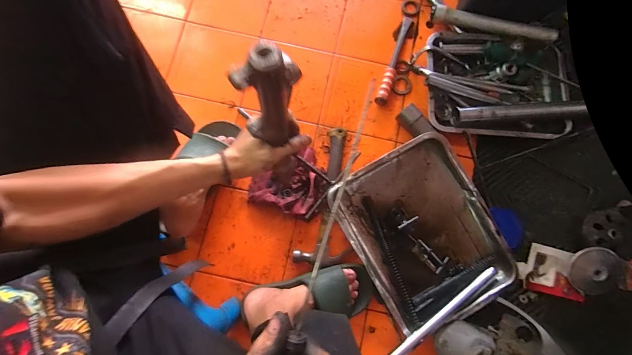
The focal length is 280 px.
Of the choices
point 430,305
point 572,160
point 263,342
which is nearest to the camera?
point 263,342

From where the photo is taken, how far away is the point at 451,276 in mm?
632

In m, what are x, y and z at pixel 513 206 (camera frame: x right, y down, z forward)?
(0.490, 0.073, 0.687)

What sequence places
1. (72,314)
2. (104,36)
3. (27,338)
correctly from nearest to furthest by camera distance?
1. (27,338)
2. (72,314)
3. (104,36)

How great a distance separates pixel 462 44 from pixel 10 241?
2.981ft

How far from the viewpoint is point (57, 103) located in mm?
378

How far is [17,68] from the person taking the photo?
1.085 ft

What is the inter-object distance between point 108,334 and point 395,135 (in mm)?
650

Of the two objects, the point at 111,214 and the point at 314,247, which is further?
the point at 314,247

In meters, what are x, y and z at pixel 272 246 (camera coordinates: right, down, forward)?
(-0.101, 0.159, 0.642)

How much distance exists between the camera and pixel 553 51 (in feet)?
2.249

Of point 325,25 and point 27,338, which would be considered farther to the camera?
point 325,25

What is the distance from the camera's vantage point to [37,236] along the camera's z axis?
0.994 ft

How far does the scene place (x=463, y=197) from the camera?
0.637 metres

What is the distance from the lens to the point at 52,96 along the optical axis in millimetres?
370

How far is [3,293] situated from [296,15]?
0.778m

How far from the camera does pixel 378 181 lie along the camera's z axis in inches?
25.35

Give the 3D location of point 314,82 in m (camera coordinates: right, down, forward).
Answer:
(-0.004, -0.245, 0.717)

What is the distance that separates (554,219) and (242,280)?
2.499ft

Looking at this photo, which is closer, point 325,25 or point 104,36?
point 104,36

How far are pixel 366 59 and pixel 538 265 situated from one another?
65.2 cm

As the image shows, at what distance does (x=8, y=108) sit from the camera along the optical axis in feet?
1.172

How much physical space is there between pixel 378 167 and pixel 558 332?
544 millimetres
